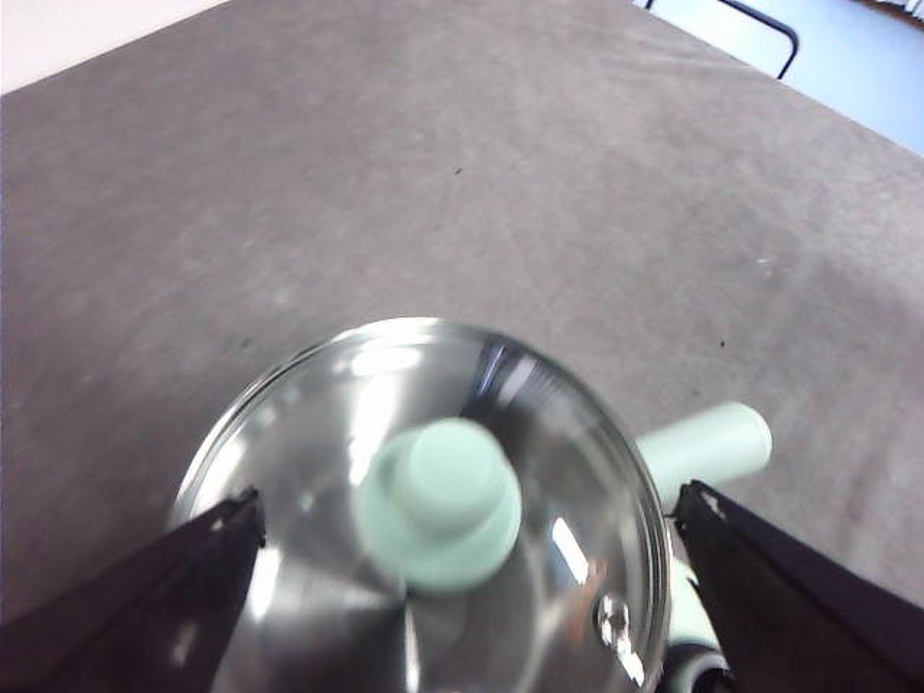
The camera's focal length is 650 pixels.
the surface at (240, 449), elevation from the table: 5.8 inches.
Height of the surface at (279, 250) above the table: 0.0 inches.
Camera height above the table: 13.8 inches.
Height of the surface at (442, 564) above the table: 6.4 inches.
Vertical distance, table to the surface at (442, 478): 7.2 inches.
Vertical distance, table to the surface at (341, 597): 6.0 inches.
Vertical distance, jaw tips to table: 9.2 inches.
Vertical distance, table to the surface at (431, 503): 7.1 inches.
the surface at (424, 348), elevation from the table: 5.9 inches.
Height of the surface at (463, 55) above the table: 0.0 inches.
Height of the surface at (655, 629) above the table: 5.7 inches.
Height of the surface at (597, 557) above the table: 5.9 inches.
